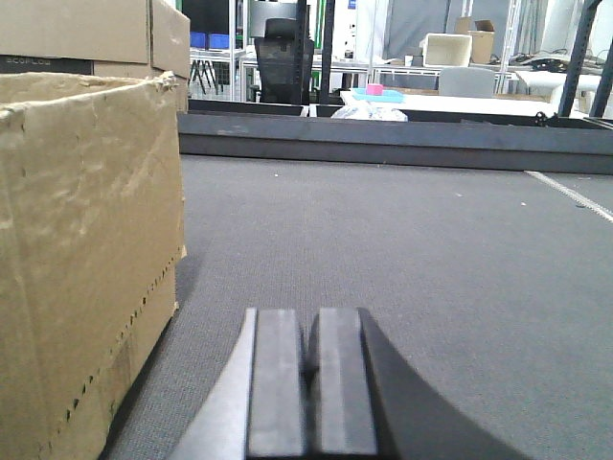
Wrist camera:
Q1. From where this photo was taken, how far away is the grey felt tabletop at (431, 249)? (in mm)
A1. Somewhere near 583 mm.

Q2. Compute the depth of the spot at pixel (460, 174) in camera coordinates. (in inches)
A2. Estimated at 35.2 in.

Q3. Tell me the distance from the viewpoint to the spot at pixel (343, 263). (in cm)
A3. The depth is 53.7 cm.

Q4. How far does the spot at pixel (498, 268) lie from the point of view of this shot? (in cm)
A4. The camera is 54.1 cm from the spot at pixel (498, 268).

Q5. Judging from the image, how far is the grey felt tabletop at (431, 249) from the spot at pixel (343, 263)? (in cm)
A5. I'd say 12.2 cm.

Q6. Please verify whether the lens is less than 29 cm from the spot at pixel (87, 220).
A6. yes

